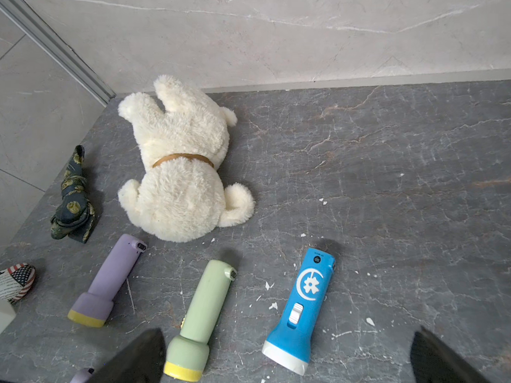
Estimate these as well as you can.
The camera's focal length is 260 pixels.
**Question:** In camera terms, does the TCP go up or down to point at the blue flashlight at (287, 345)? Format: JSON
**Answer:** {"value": "down"}

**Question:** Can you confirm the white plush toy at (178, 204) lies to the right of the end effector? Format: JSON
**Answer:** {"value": false}

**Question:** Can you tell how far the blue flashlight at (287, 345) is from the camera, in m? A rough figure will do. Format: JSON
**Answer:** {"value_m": 0.25}

